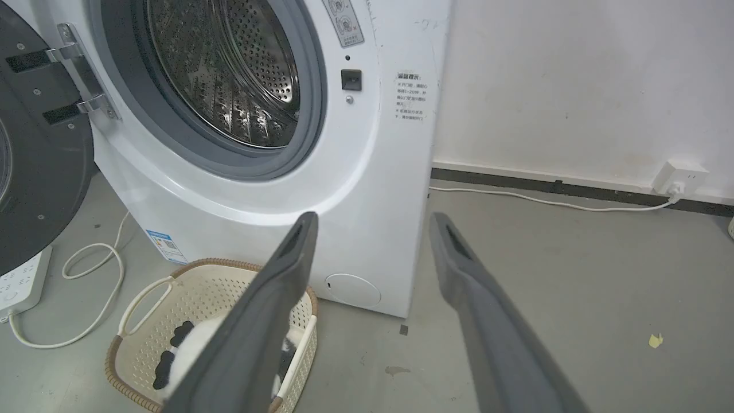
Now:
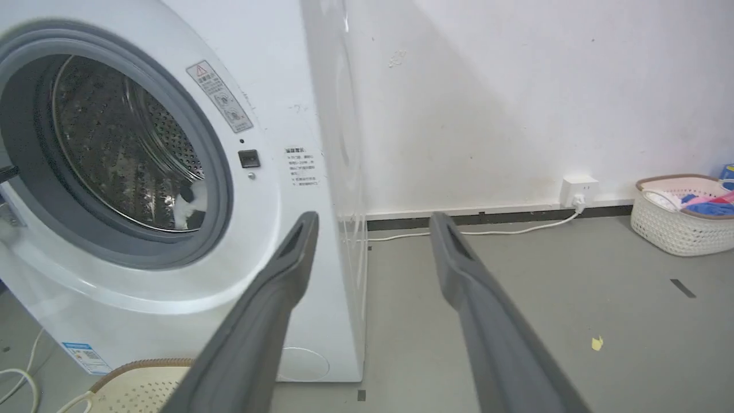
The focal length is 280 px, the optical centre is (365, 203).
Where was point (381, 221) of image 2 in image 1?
[445, 170]
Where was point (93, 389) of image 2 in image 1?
[173, 275]
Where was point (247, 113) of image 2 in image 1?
[361, 24]
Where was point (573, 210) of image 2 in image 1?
[666, 198]
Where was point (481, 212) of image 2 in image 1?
[558, 180]
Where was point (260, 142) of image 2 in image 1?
[369, 61]
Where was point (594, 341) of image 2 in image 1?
[653, 337]
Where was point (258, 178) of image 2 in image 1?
[357, 103]
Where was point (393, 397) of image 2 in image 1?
[433, 339]
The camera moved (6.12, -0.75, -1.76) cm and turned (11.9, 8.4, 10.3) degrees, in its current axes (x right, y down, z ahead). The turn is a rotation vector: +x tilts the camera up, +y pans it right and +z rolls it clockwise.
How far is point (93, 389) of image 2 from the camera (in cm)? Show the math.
In image 1: (173, 275)
Lens distortion: too large to triangulate
Depth by eye: about 42.7 cm
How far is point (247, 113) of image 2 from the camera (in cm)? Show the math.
In image 1: (361, 24)
Lens distortion: small
Without the rotation = (361, 24) rotated by (-11.9, -8.4, -10.3) degrees = (297, 101)
Shift in x = 297 - 247 = 50 px
Pixels from centre = 297 - 365 = -68 px
Depth = (focal length * move right - pixels from centre * move ahead) / shift = (280 * 6.12 - (-68) * (-1.76)) / 50 = (1713.6 - 119.68) / 50 = 1593.92 / 50 = 31.9 cm
